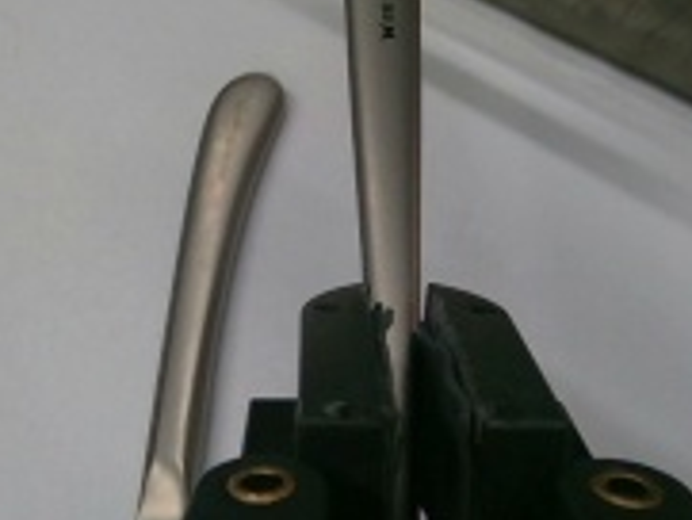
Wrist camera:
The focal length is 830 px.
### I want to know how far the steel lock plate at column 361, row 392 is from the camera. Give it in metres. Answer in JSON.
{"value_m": null}

### At which pixel can you see a handle, and how far away, in metres? Answer in JSON.
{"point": [384, 63], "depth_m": 0.100}

